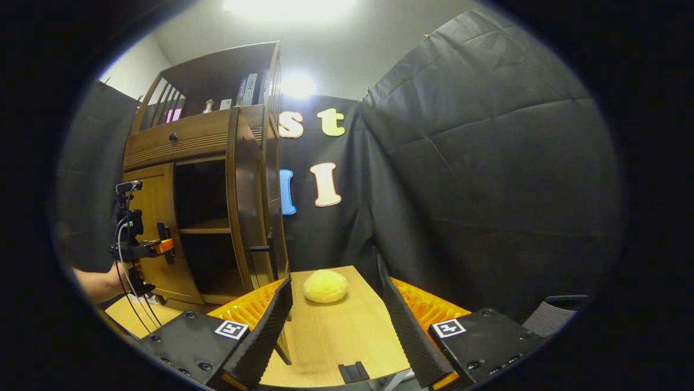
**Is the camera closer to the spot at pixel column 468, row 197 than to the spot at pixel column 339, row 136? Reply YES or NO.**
YES

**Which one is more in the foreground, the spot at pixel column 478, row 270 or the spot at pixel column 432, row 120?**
The spot at pixel column 478, row 270

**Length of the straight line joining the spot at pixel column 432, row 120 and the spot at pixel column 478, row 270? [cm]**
66 cm

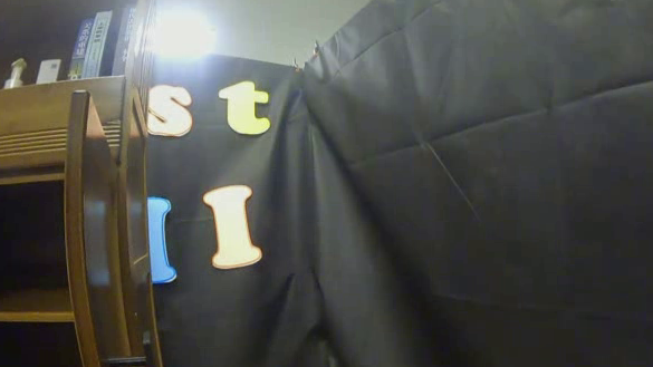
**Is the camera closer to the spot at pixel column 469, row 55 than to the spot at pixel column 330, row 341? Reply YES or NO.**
YES

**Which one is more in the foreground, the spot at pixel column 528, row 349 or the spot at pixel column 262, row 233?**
The spot at pixel column 528, row 349

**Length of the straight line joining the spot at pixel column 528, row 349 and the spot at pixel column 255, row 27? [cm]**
173 cm

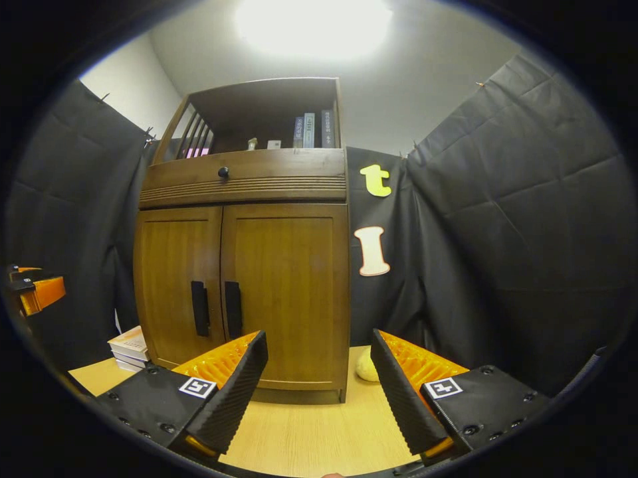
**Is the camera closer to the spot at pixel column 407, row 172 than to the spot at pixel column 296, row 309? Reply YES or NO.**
NO

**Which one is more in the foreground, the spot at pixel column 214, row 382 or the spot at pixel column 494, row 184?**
The spot at pixel column 214, row 382

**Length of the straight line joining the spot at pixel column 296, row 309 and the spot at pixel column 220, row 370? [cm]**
35 cm

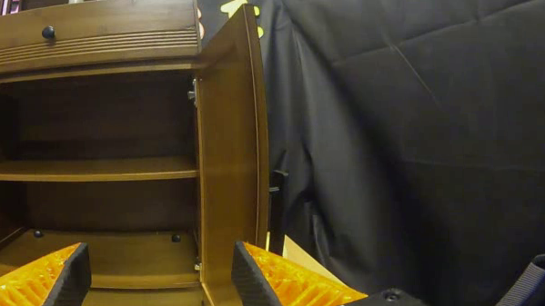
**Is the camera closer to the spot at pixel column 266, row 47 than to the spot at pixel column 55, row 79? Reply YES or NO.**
NO

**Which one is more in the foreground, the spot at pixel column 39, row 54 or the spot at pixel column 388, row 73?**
The spot at pixel column 39, row 54

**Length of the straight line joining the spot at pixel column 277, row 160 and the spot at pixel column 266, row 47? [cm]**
64 cm

